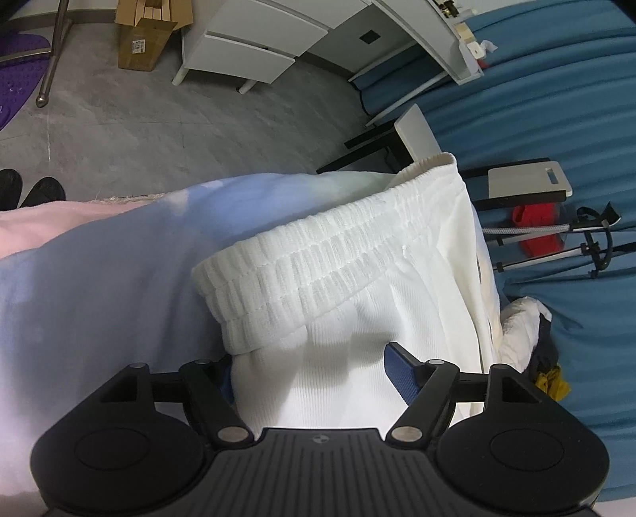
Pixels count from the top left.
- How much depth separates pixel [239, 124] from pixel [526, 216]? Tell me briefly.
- About 7.0 in.
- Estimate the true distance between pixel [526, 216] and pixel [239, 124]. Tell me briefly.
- approx 54.1 in
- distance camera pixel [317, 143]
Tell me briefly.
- About 51.8 in.
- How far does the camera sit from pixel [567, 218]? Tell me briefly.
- Pixel [567, 218] sits about 41.0 in away.
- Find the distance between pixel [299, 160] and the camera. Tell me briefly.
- Maybe 47.6 in.
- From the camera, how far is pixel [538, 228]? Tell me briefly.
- About 42.6 in.
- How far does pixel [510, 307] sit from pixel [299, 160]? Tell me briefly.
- Just about 46.2 in.
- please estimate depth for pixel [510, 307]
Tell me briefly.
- Estimated at 46.8 in.
